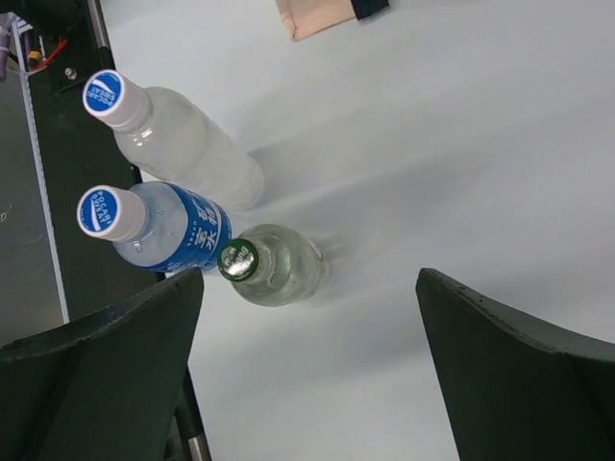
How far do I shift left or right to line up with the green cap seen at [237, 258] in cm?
4.4 cm left
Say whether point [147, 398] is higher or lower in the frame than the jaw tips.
lower
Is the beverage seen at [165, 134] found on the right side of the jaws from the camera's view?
no
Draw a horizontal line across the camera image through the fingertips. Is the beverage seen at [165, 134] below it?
no
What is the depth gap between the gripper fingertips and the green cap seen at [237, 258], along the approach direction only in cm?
5.0 cm
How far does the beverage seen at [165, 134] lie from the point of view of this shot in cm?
25.3 cm
